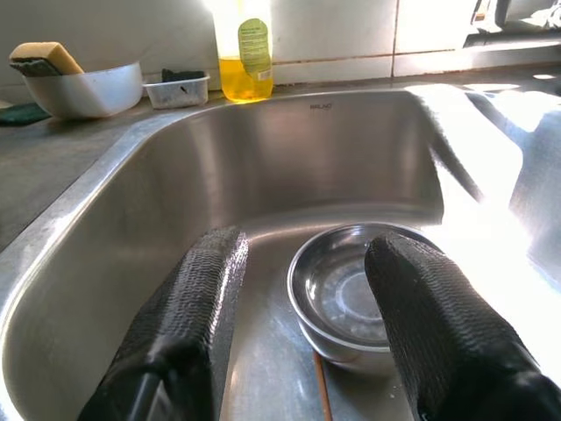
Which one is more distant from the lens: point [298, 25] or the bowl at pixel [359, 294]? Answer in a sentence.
Point [298, 25], it's more distant.
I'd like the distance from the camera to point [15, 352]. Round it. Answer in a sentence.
Its depth is about 0.14 m.
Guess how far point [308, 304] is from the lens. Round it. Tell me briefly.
Depth: 0.35 m.
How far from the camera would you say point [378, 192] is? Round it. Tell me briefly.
0.54 m from the camera.
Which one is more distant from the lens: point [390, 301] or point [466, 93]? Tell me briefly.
Looks like point [466, 93].
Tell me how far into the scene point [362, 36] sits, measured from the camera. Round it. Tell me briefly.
Roughly 0.51 m.
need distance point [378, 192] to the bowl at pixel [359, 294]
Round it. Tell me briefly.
About 0.21 m apart.
